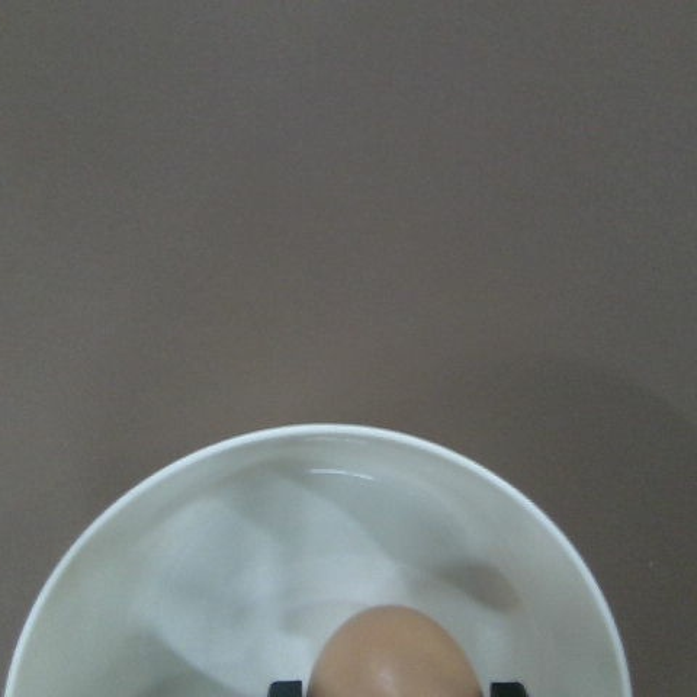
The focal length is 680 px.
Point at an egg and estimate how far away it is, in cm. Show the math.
Position in the image: (392, 652)
Endpoints: (321, 651), (462, 651)
Size in the image = 462 - 321 = 141 px
Real size ≈ 3.3 cm
Distance from the camera = focal length · real size / size in the image = 680 · 3.3 / 141 = 15.9 cm
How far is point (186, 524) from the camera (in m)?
0.172
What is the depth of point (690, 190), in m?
0.183
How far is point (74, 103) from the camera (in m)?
0.176
